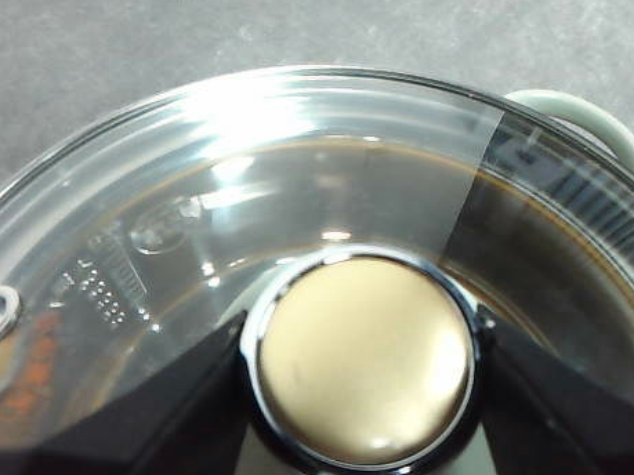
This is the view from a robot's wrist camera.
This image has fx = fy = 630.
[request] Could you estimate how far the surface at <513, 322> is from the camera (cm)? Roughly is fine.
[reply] Looks like 24 cm.
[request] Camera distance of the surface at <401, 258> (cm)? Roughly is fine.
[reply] 11 cm.
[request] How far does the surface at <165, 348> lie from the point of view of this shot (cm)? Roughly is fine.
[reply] Roughly 23 cm from the viewpoint.
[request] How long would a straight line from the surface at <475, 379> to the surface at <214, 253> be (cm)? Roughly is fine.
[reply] Estimated: 14 cm.
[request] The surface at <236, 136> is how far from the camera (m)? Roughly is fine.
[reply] 0.22 m, roughly.
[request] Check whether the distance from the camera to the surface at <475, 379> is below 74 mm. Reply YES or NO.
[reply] NO
